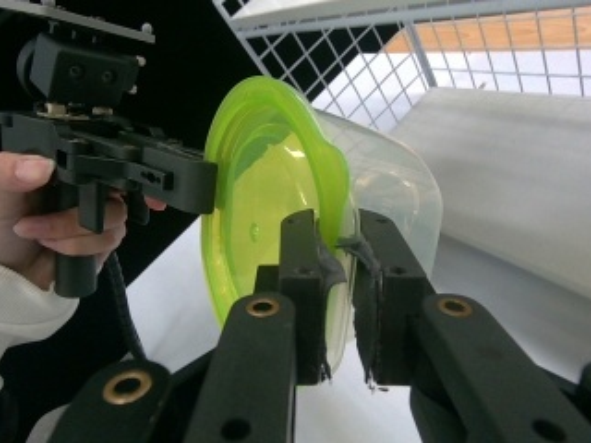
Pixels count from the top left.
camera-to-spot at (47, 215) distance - 0.247 m
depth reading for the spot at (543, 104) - 0.332 m
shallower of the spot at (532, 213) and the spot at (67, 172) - the spot at (67, 172)
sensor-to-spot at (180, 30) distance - 1.070 m
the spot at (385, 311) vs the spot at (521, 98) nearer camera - the spot at (385, 311)
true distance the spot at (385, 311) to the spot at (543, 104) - 0.340 m
